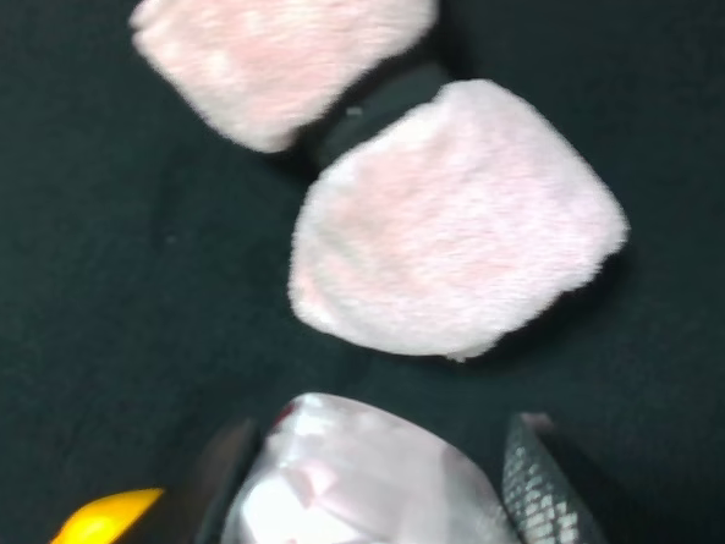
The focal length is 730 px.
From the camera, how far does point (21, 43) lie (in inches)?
11.78

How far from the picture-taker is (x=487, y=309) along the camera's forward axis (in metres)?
0.245

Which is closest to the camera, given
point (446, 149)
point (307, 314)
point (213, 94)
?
point (446, 149)

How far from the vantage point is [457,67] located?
306 millimetres

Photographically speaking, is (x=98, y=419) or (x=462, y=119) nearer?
(x=462, y=119)

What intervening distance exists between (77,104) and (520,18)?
0.602ft

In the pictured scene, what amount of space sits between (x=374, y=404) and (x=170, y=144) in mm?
139

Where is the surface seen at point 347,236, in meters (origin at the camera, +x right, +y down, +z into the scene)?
(-0.005, -0.012, 0.247)

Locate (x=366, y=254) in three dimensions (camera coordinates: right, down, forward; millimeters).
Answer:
(1, -6, 247)

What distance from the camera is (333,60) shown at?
229 millimetres

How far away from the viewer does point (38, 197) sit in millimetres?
304

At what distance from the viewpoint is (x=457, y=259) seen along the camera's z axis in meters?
0.239

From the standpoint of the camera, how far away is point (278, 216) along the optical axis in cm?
30.9

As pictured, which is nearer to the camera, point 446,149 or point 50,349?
point 446,149

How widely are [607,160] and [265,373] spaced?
0.169m

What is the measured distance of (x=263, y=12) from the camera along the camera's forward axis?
0.752 ft

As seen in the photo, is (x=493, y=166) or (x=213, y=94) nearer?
(x=493, y=166)

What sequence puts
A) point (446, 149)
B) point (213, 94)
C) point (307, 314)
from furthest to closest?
point (307, 314)
point (213, 94)
point (446, 149)

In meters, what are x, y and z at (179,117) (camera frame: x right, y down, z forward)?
(-0.075, -0.063, 0.304)

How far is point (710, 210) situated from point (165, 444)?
25.1 centimetres

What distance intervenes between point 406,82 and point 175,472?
0.190 metres

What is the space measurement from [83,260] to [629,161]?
0.231m

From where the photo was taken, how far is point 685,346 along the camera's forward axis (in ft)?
1.049
